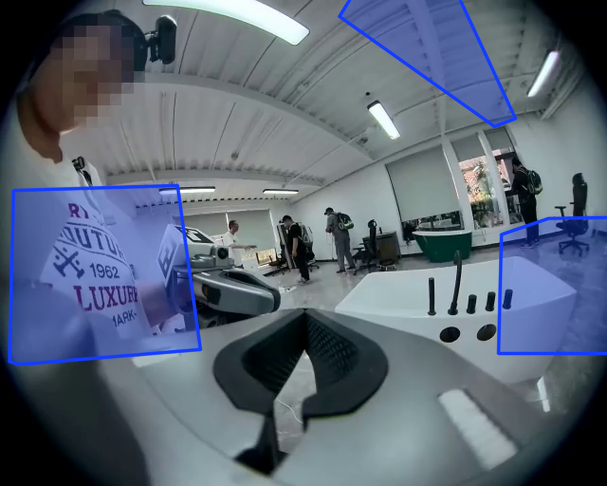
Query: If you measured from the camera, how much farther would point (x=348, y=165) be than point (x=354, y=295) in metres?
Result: Point (x=348, y=165) is farther by 2.69 m.
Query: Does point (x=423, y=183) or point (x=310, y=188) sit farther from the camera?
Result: Point (x=310, y=188) is the farther one.
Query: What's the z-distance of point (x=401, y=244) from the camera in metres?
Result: The depth is 3.33 m.
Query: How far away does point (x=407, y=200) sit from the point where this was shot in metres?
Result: It's 3.16 m away.
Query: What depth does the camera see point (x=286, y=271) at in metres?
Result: It's 4.96 m away.
